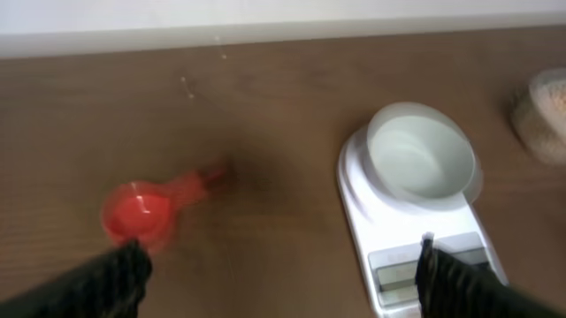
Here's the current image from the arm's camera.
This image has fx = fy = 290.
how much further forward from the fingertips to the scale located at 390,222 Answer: 18.1 cm
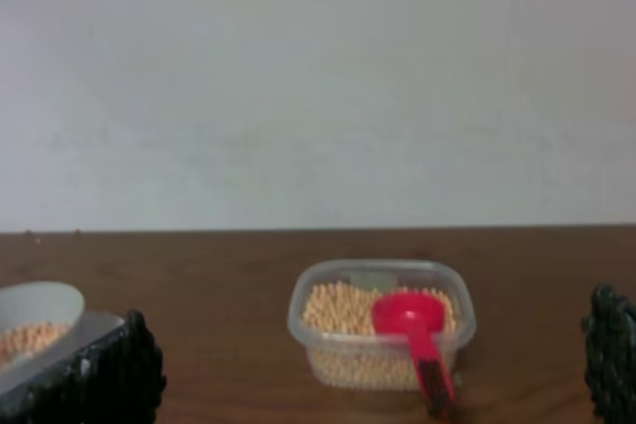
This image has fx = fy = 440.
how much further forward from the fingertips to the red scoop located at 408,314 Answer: 24.8 cm
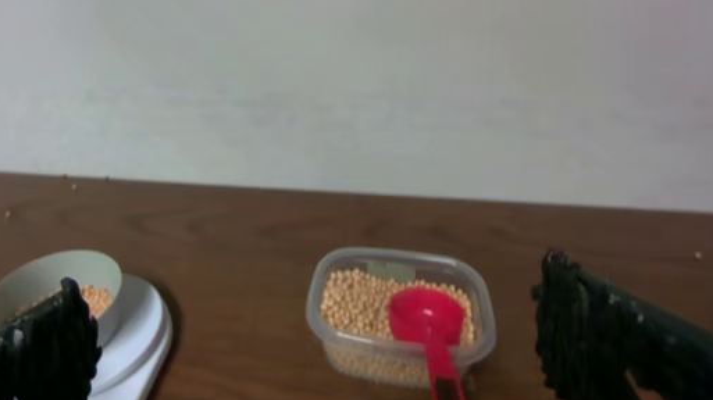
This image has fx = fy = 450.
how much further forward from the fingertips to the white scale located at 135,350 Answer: 21.9 cm
